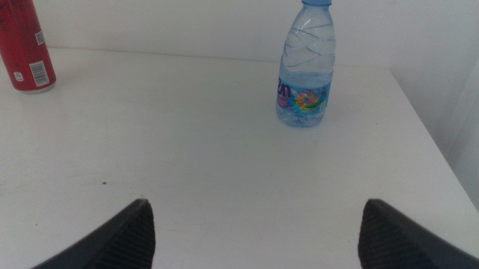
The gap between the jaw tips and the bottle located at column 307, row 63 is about 30.3 cm.
